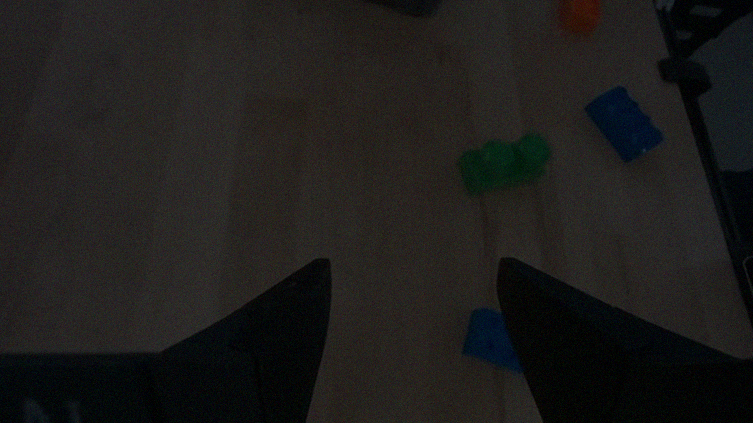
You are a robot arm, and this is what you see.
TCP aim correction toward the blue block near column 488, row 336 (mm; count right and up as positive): (61, -105)
